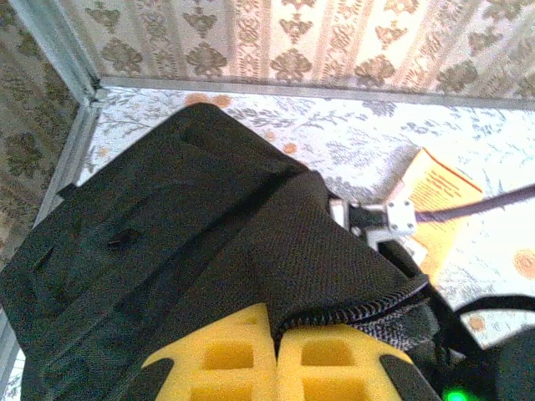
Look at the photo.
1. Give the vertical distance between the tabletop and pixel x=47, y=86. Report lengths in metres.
0.03 metres
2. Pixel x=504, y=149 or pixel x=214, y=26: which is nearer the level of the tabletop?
Pixel x=504, y=149
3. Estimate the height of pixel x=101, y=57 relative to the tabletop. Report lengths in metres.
0.02 metres
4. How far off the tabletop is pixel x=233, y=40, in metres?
0.07 metres
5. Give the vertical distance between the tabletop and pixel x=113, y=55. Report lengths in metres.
0.03 metres
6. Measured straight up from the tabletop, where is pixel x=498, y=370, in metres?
0.29 metres
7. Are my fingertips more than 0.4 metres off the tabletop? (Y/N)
N
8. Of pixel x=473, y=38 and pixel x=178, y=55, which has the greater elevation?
Pixel x=473, y=38
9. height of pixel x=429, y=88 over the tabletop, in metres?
0.00 metres
